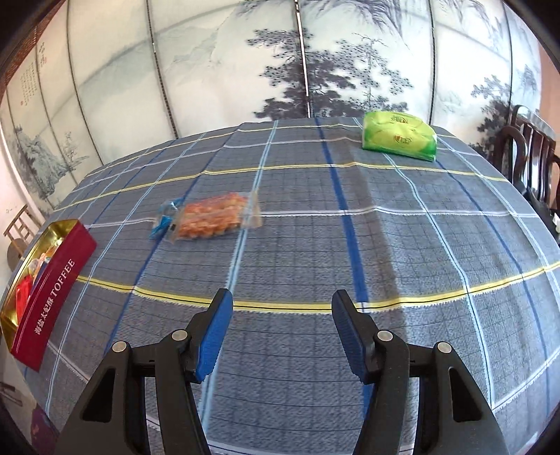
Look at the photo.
- Which one is less deep in the scene, the point at column 232, row 408 or the point at column 418, row 142?
- the point at column 232, row 408
- Depth of the point at column 164, row 107 from the viewer, in centimeters?
- roughly 59.3cm
- Roughly how far is the point at column 392, row 104 from the point at column 266, row 371 in the actual scene, in centimeters?
- roughly 80.7cm
- Of the point at column 266, row 371 and the point at column 392, row 104, which is a longer way from the camera?
- the point at column 392, row 104
- What depth would a depth sensor at the camera report for the point at column 332, row 369, in centimeters?
- roughly 11.4cm
